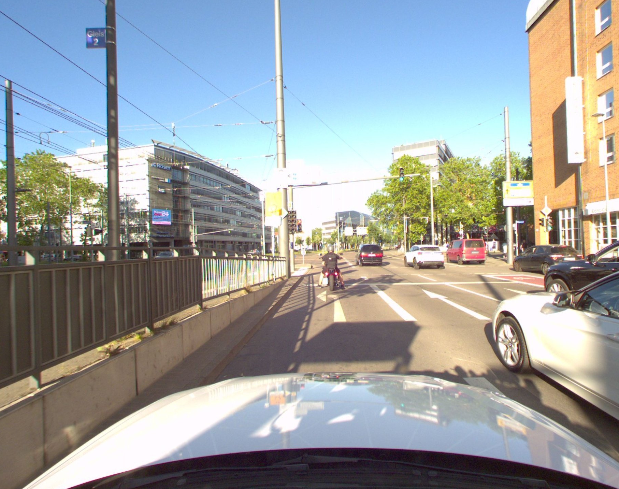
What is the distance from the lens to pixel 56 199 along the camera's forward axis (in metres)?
58.7

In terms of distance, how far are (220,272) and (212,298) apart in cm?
62

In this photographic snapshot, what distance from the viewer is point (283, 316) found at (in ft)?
23.9

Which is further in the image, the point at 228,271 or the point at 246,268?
the point at 246,268

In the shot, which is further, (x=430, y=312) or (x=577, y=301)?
(x=430, y=312)

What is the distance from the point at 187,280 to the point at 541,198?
30.3 m

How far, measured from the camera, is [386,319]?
6805 mm

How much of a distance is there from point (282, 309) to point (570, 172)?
25564mm

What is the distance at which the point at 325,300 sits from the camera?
9.18 metres

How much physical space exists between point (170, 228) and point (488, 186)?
68.2 meters

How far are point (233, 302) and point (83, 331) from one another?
12.3 feet

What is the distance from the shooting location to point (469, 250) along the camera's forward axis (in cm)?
2402

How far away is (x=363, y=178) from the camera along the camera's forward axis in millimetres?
24795

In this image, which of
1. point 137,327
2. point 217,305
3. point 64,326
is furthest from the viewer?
point 217,305

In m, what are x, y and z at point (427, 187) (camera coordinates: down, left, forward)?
(-11.46, -23.99, 66.11)

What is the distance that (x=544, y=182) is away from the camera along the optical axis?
25979mm

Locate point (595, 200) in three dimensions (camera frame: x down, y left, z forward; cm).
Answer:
(-282, -1874, 2075)

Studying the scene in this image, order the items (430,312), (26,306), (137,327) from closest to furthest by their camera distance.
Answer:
(26,306)
(137,327)
(430,312)

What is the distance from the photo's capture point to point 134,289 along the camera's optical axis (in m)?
3.52

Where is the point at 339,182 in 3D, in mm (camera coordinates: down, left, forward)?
(-3838, -1901, 20760)

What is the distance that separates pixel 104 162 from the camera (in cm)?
340

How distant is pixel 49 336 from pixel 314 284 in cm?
1109
